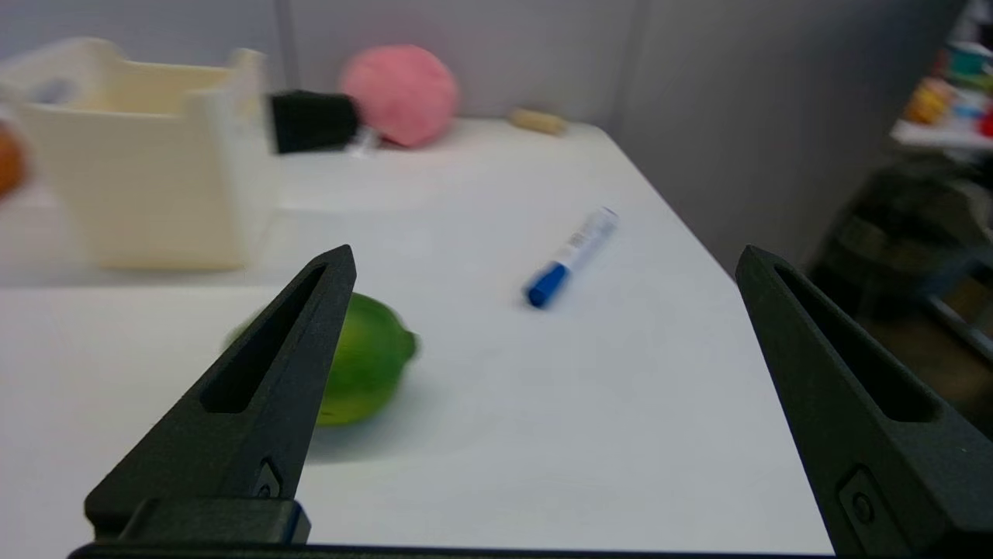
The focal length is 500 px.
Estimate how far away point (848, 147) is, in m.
0.687
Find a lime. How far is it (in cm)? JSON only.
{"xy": [365, 361], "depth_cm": 22.6}
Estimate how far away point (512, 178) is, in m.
0.500
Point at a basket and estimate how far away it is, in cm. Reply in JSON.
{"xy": [133, 194], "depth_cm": 29.7}
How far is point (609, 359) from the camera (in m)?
0.304
